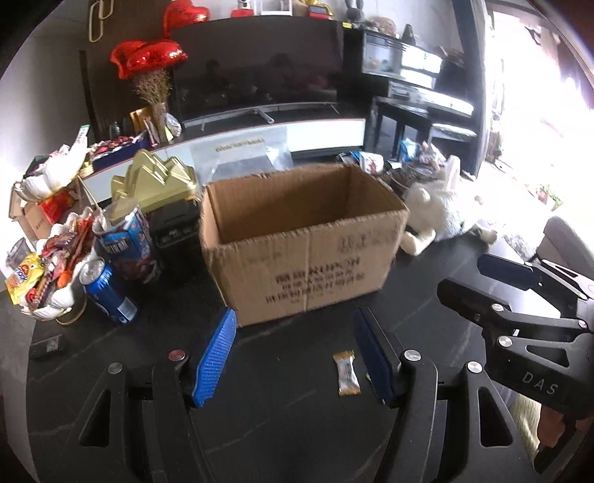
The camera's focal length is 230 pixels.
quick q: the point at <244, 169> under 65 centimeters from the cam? Yes
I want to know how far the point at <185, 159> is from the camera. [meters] 1.155
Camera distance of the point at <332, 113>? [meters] 1.378
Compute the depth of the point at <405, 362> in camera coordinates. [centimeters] 6.9
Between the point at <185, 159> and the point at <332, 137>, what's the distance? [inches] 37.2
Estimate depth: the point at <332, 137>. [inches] 53.9
